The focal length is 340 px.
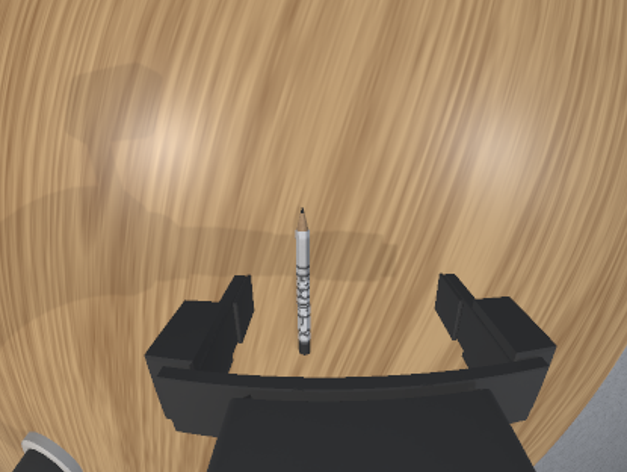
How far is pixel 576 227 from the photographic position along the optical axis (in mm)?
185

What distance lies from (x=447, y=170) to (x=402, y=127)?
0.035 meters

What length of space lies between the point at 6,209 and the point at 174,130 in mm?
164

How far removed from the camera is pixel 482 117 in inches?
6.53

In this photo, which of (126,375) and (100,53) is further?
(126,375)

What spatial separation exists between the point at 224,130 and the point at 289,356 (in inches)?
5.70

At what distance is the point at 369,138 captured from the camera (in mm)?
172

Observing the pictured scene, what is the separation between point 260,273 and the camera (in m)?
0.198

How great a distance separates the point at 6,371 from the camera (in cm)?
24.8

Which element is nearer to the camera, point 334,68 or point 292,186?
point 334,68

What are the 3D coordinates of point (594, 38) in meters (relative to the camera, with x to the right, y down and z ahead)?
(0.182, -0.126, 0.143)

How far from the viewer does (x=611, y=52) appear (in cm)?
14.5

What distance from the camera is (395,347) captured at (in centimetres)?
21.3

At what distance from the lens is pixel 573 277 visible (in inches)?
7.74

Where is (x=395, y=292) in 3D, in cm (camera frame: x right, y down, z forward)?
(4.9, 3.4, 20.0)

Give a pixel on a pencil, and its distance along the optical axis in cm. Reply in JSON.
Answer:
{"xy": [302, 285], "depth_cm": 19.2}

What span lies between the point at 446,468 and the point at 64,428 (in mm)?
406
